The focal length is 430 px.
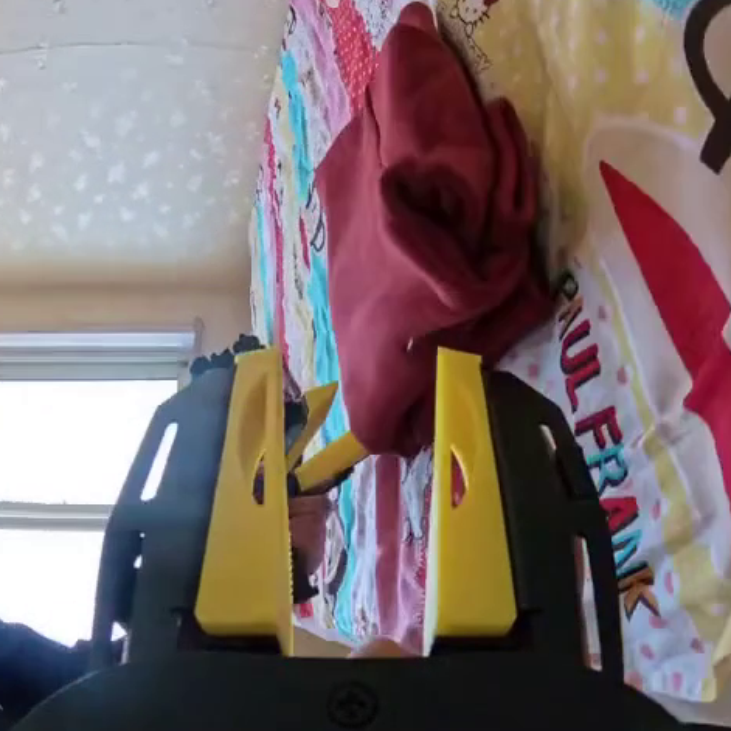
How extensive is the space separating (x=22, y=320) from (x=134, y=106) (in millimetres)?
1378

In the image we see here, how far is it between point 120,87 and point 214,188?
0.62 metres

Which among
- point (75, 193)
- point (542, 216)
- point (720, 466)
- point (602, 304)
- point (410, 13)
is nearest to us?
point (720, 466)

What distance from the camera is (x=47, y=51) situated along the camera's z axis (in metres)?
1.02

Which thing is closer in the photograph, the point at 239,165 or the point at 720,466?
the point at 720,466

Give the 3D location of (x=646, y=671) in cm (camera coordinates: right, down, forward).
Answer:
(11.4, 12.2, 12.7)

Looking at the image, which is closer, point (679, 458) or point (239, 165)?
point (679, 458)

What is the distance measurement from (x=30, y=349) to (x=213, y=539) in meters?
2.68

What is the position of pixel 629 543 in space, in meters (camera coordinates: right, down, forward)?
(0.104, 0.070, 0.145)

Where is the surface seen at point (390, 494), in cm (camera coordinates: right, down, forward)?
(2.4, 12.0, 39.7)

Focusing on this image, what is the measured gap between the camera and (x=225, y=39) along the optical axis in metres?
1.19

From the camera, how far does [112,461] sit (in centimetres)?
197.4

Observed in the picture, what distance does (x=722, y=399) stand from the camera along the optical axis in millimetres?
114

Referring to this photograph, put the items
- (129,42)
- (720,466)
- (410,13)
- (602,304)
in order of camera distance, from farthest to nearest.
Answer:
(129,42) → (410,13) → (602,304) → (720,466)

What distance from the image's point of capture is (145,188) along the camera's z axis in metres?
1.69

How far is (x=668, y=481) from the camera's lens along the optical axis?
133mm

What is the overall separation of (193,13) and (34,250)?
1486 millimetres

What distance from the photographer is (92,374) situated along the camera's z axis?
2.12 metres

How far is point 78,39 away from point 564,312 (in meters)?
1.74

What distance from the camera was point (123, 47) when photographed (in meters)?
1.11

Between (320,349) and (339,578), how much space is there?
358 millimetres

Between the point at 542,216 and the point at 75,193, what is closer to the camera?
the point at 542,216

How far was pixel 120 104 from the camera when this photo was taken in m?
1.31
